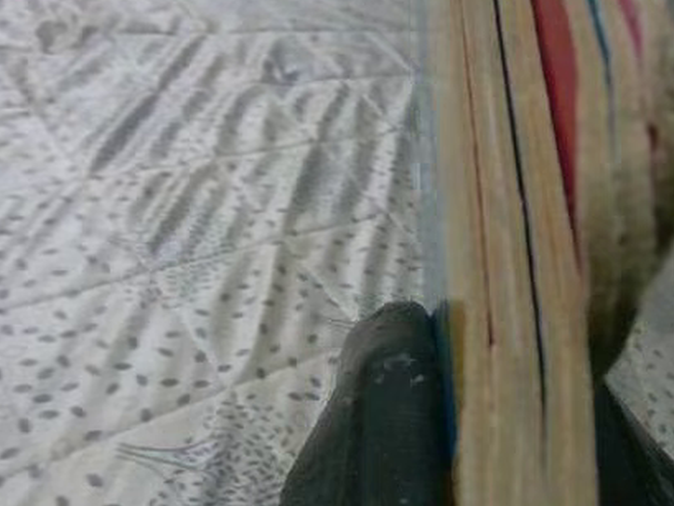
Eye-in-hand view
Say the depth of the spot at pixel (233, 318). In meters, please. 0.42
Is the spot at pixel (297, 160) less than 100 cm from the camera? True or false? True
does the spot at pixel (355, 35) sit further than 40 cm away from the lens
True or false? True
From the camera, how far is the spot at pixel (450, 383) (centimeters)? 7
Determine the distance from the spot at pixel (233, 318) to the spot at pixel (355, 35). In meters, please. 0.45
